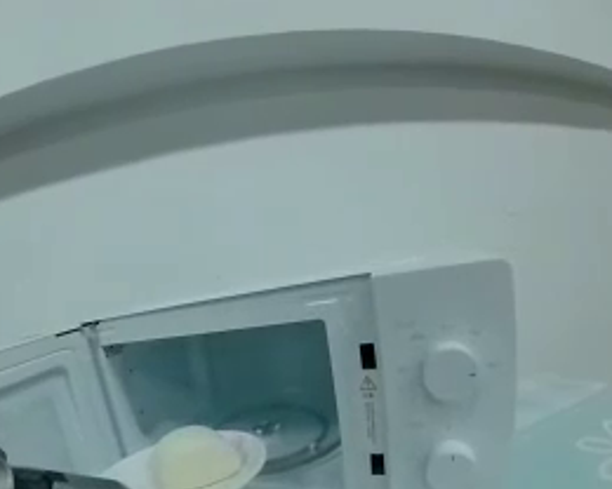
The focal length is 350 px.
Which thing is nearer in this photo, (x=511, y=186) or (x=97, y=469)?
(x=97, y=469)

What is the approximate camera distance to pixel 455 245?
3.157 ft

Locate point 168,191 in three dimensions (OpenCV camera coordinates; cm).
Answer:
(-29.8, -12.7, 76.0)

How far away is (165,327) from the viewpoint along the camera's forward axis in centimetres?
34.6

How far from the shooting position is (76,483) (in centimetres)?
17.3

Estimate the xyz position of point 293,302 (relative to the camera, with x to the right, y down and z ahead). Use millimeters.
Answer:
(-10, 50, 312)

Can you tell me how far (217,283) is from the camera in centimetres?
76.9

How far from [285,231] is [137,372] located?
484 mm

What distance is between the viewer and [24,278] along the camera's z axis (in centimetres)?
63.5

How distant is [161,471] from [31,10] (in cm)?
89.9

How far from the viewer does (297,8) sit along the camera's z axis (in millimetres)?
735

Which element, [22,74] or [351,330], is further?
[22,74]

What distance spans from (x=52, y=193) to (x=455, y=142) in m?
1.026

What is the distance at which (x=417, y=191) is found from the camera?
945 millimetres

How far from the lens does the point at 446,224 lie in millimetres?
960

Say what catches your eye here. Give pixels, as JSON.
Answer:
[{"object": "plate", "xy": [135, 473]}]

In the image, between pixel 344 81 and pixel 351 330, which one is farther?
pixel 344 81

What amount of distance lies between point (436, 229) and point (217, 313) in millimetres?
755
